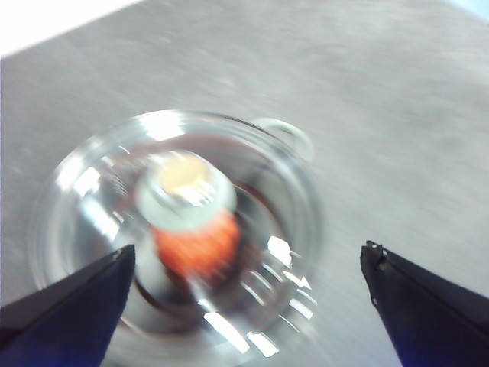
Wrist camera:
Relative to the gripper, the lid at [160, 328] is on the left.
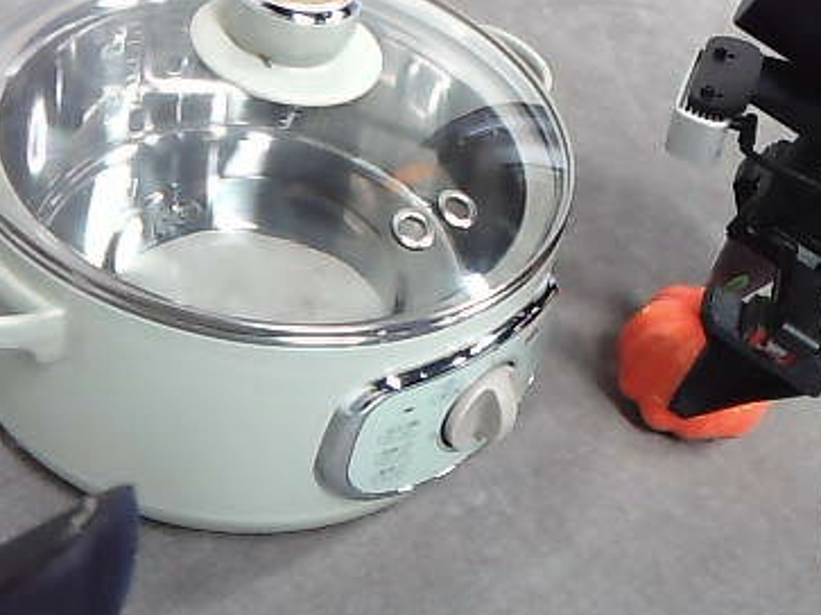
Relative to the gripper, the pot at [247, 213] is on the left.
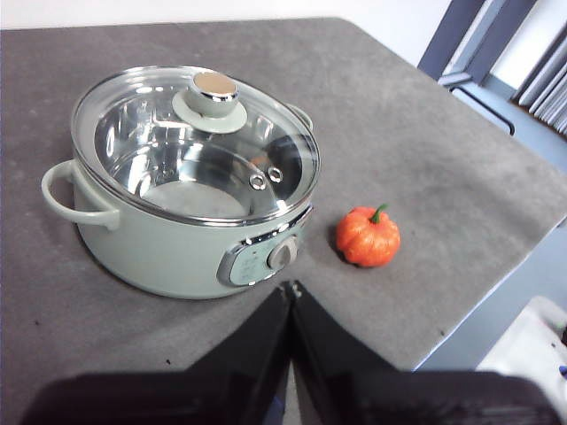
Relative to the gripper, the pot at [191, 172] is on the left.
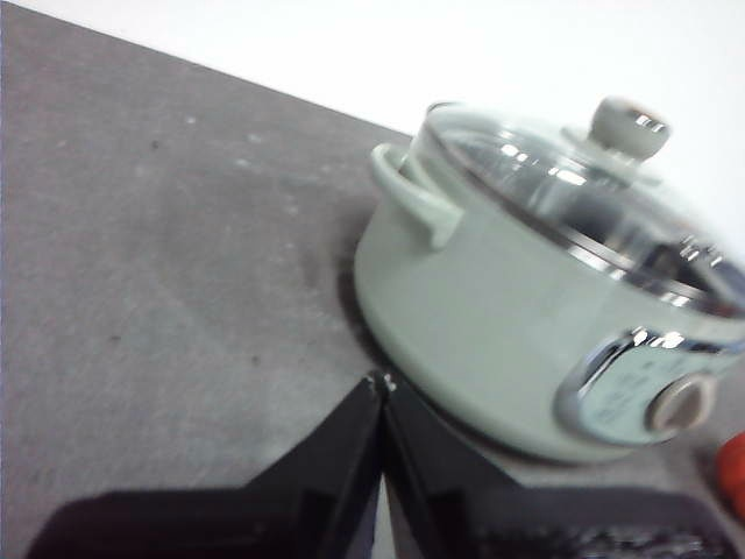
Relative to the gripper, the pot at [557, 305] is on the right.
